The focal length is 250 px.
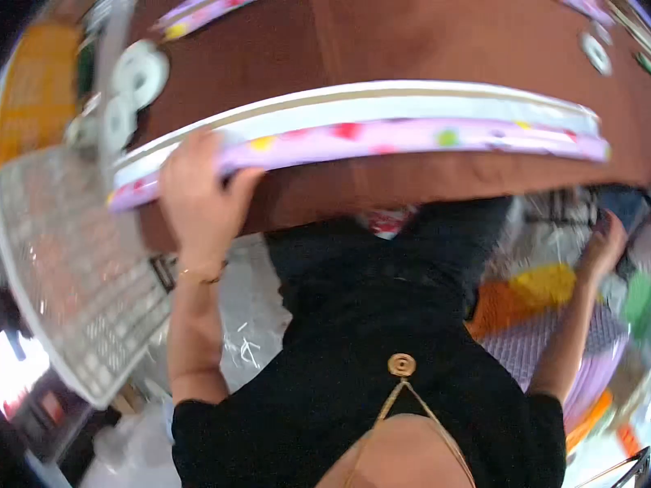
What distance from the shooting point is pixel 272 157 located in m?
0.21

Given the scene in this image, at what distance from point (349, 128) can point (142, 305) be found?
725 mm

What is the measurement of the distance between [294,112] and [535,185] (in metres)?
0.29

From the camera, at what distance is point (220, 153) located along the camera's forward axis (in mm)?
214

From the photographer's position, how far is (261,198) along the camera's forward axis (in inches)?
9.71

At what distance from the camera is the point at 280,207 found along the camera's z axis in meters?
0.25

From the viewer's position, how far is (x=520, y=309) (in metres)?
0.76

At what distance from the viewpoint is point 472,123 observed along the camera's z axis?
0.585 ft

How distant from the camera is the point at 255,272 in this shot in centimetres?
116.4

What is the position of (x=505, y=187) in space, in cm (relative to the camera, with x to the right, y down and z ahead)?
(20.3, -6.5, 22.4)

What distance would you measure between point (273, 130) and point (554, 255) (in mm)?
1542

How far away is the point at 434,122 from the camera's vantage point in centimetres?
18.4

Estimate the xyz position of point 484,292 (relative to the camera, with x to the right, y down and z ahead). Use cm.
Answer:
(72.7, 22.4, 96.4)

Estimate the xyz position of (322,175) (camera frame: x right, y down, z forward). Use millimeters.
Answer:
(-3, -66, 234)

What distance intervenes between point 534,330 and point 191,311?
0.97 meters

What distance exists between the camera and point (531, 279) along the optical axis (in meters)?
0.95
